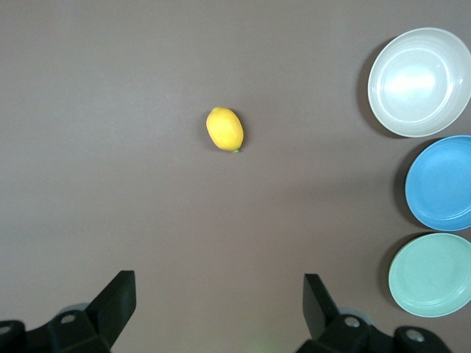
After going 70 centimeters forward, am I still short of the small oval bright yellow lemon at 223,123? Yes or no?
no

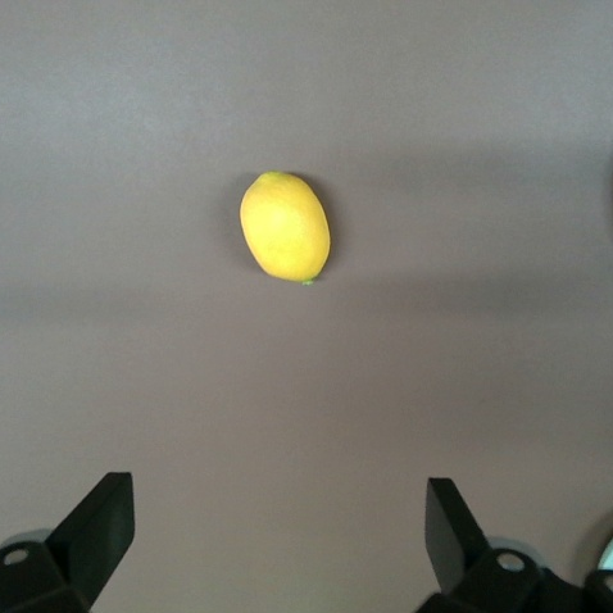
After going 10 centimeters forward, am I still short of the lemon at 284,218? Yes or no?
yes

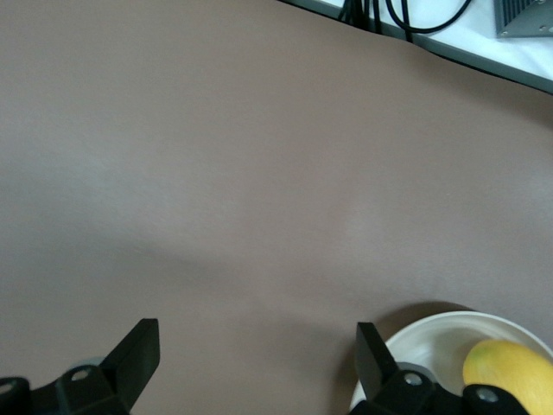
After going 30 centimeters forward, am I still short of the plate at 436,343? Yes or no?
no

